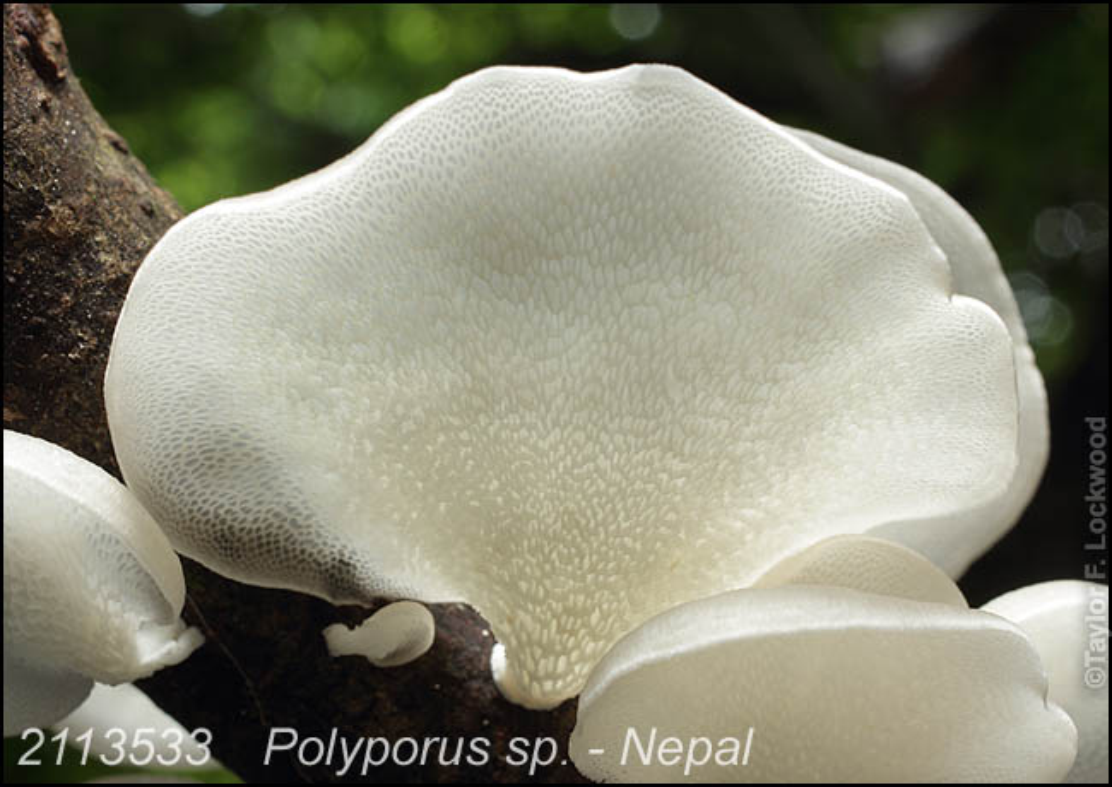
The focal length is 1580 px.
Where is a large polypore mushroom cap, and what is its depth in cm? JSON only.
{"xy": [551, 361], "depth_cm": 13.6}
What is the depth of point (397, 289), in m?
0.134
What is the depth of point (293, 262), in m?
0.132
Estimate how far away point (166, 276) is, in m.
0.130
